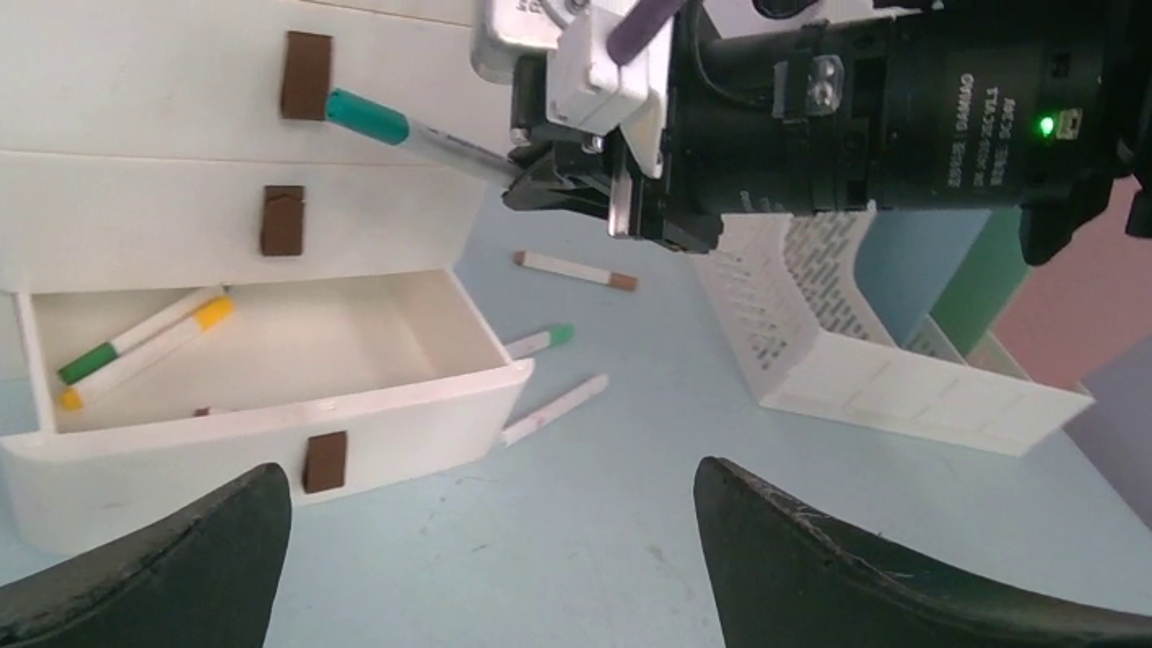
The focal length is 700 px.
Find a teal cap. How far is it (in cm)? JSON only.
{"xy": [366, 118], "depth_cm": 26.2}
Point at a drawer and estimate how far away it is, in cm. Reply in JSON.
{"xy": [363, 357], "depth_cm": 47.1}
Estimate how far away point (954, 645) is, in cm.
6.6
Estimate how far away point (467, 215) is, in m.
0.430
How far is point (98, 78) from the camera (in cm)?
27.3
